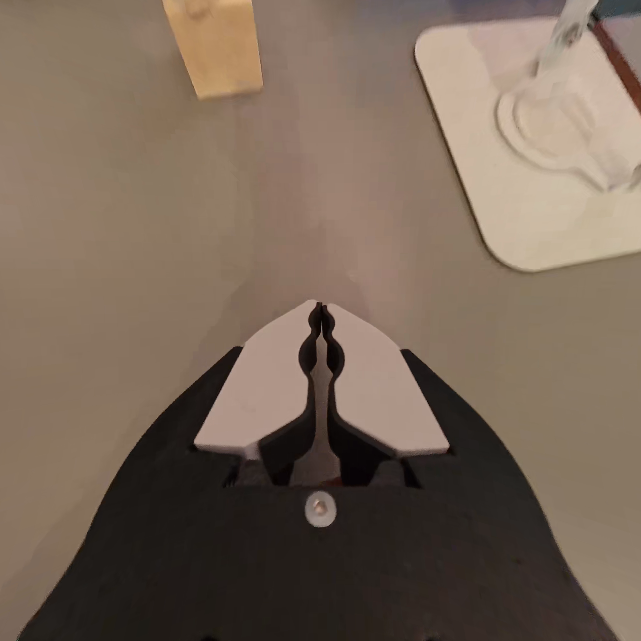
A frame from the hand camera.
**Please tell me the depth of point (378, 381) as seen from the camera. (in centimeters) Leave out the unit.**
8

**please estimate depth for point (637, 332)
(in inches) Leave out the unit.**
7

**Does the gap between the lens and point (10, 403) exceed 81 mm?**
Yep.

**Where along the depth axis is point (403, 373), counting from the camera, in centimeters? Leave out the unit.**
9

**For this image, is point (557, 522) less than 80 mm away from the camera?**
Nope.

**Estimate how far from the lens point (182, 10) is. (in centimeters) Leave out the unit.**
16

